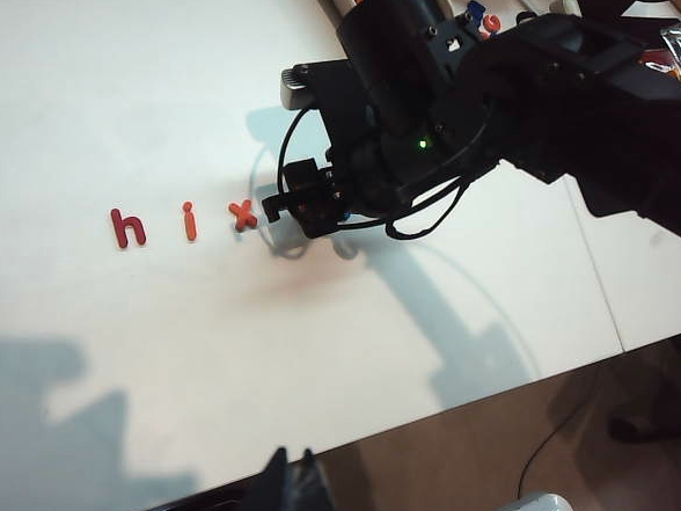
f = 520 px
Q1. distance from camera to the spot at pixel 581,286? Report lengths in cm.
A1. 60.1 cm

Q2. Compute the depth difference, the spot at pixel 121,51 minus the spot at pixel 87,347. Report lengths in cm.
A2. 7.4 cm

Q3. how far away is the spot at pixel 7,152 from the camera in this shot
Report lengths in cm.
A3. 40.6 cm

